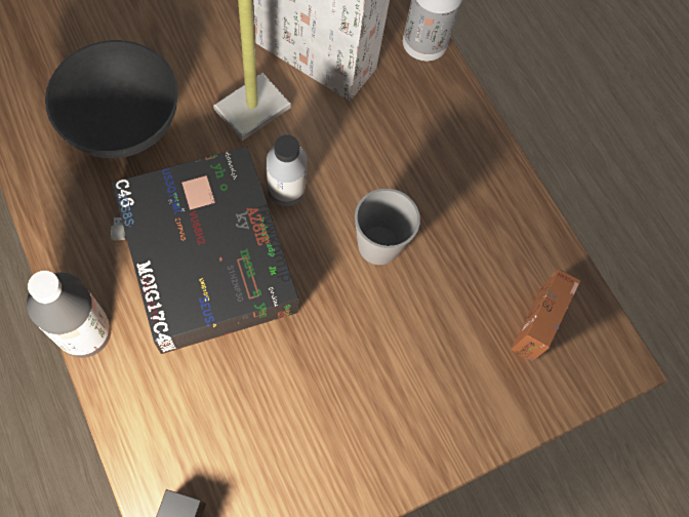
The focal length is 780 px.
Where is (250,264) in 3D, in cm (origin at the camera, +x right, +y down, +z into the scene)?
(-11.1, 0.7, 92.2)

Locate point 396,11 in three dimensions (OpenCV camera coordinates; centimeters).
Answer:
(7.5, -35.8, 113.8)

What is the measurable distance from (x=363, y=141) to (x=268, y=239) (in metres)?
0.22

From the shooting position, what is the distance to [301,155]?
93.9 centimetres

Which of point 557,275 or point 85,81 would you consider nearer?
point 557,275

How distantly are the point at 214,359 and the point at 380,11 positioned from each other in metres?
0.47

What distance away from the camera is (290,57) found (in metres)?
1.08

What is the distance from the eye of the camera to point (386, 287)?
38.78 inches

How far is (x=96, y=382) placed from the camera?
915 millimetres

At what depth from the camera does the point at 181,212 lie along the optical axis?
93.9 cm

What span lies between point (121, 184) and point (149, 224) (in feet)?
0.21

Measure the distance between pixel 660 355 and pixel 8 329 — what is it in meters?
1.57

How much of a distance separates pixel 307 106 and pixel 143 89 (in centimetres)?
22.4

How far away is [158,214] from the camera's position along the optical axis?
935 mm

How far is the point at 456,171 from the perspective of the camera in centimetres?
105.1

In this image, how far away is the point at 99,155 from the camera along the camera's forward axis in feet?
3.15

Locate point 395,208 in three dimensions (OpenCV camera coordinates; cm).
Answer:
(6.2, -6.1, 96.6)

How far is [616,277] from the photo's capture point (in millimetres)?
1994

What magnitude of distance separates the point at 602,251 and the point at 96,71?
55.58 inches
